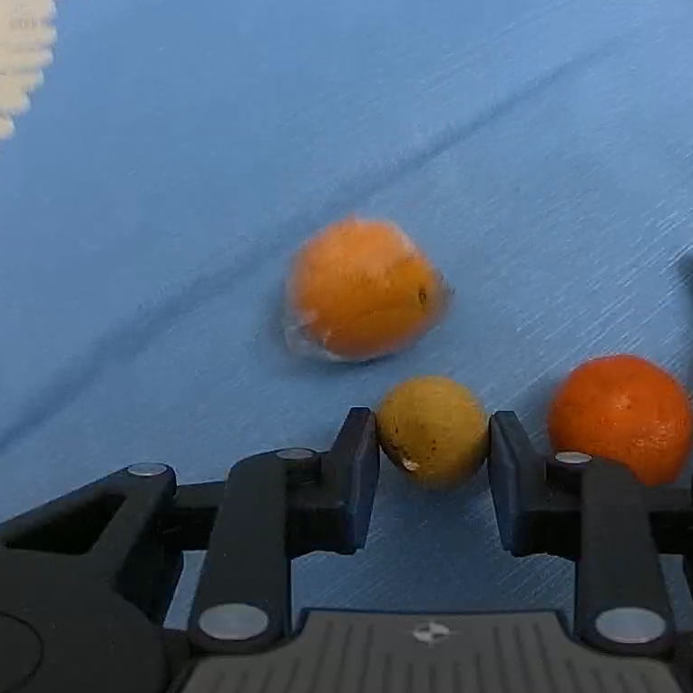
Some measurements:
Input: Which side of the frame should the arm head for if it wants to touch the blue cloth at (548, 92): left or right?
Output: right
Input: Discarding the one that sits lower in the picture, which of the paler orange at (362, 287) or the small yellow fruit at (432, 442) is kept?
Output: the paler orange
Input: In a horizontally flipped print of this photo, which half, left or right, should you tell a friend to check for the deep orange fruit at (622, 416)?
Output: left
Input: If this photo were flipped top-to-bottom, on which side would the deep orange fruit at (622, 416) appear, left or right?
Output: right
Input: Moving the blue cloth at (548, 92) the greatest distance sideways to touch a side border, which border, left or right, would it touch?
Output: left
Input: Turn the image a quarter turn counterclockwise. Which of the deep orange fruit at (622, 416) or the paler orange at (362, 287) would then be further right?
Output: the deep orange fruit
